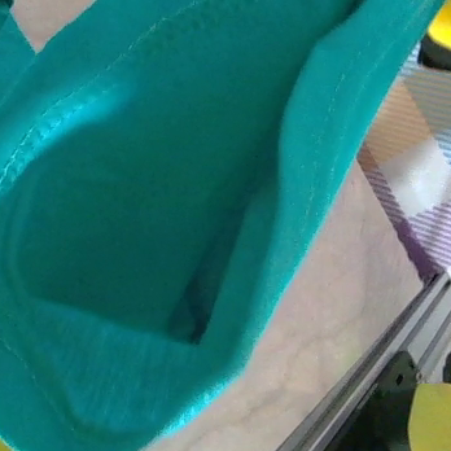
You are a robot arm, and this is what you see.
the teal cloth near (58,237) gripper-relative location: Left: 3 centimeters, then up: 3 centimeters, then forward: 1 centimeter.
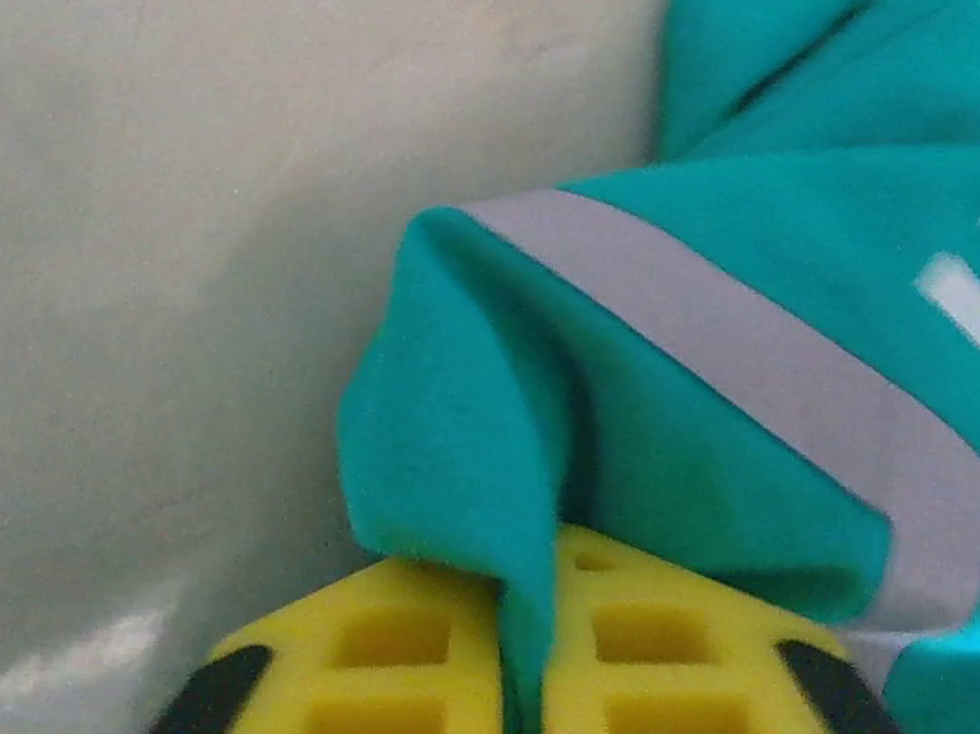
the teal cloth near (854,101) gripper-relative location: Right: 5 centimeters, then up: 5 centimeters, then forward: 5 centimeters.
